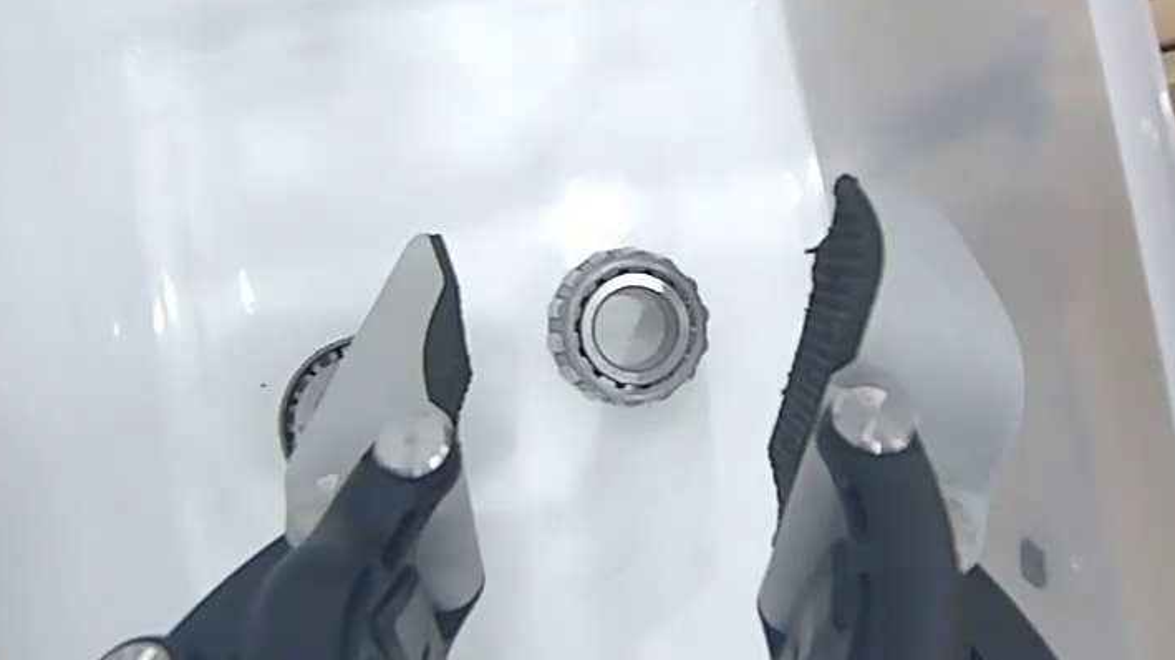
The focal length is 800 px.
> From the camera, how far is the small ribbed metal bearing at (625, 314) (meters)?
0.191 meters.
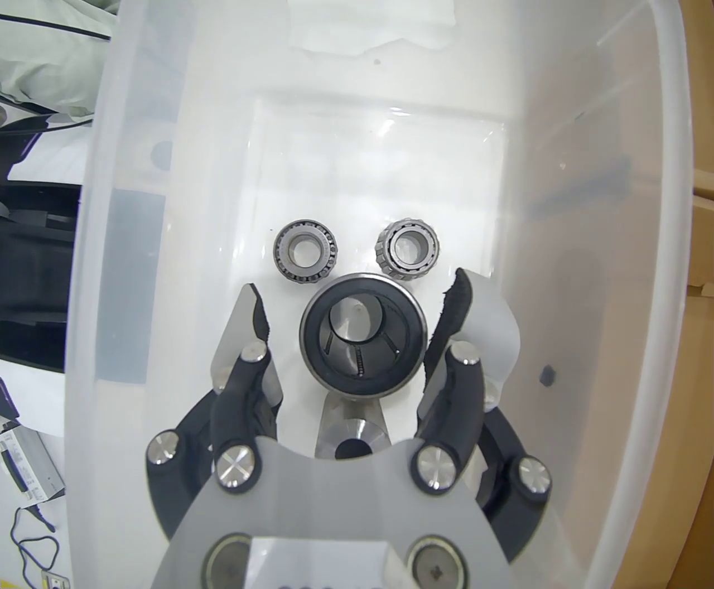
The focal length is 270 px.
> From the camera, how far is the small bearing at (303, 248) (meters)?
0.165 meters.
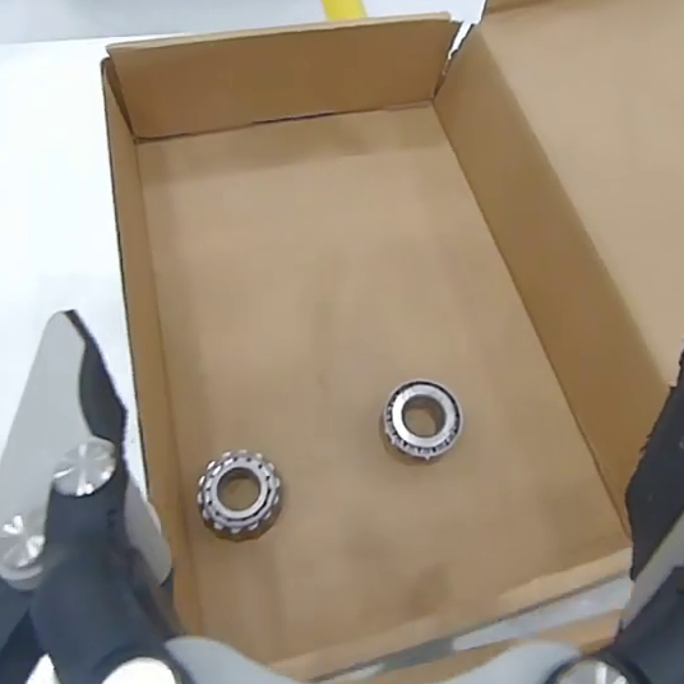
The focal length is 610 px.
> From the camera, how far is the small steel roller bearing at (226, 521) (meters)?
0.261 meters.
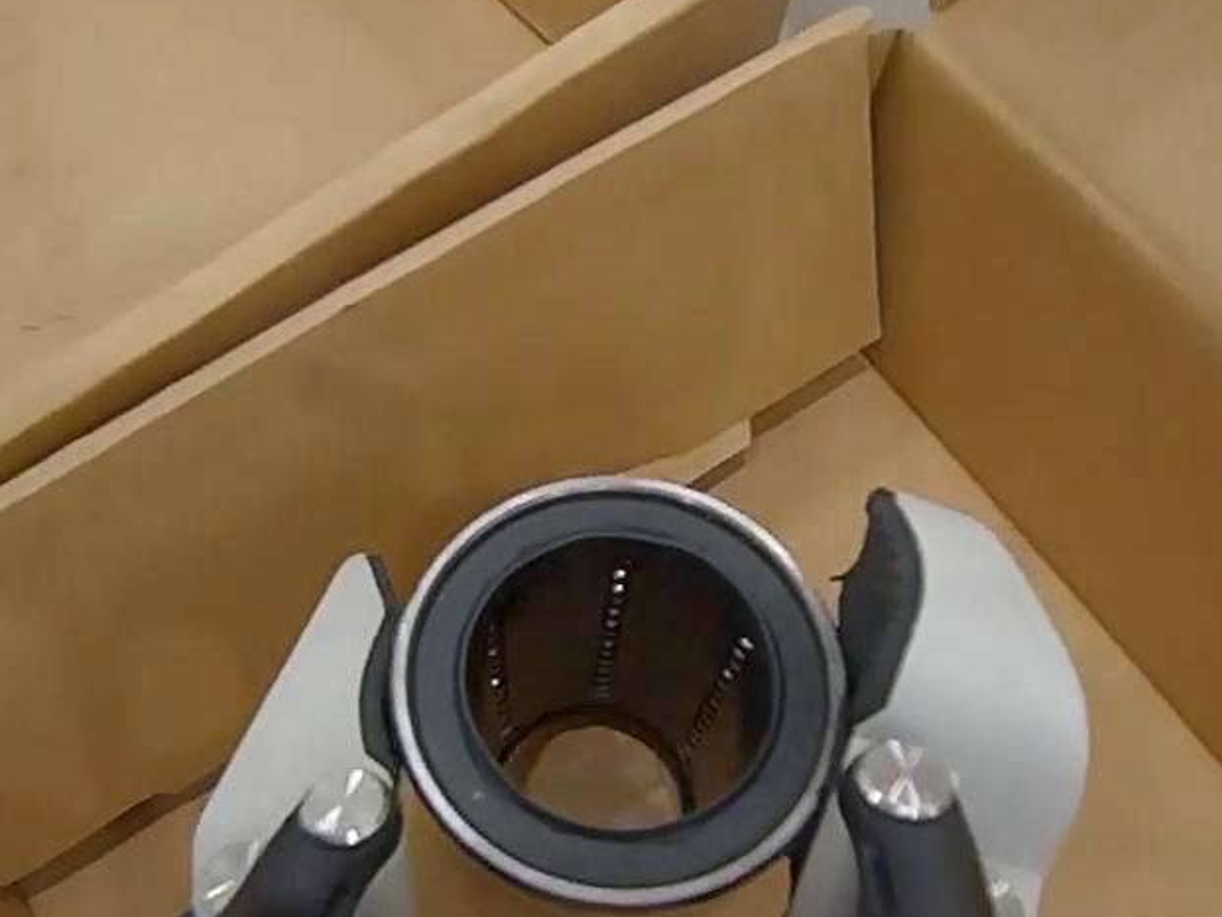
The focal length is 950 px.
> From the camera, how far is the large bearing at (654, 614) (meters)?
0.121 meters.
